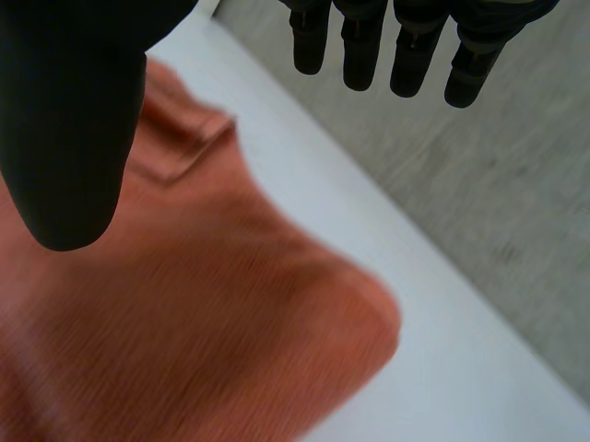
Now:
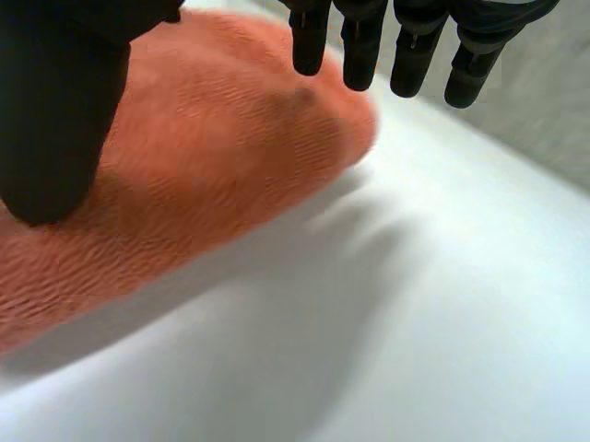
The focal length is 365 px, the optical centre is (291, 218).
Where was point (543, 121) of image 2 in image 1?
[451, 215]
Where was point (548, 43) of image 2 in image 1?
[465, 154]
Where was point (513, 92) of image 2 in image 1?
[433, 185]
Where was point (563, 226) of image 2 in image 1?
[445, 312]
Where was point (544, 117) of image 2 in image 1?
[452, 212]
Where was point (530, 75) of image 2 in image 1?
[448, 174]
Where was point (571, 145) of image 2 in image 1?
[468, 241]
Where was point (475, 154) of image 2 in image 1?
[390, 231]
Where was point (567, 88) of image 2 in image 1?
[473, 194]
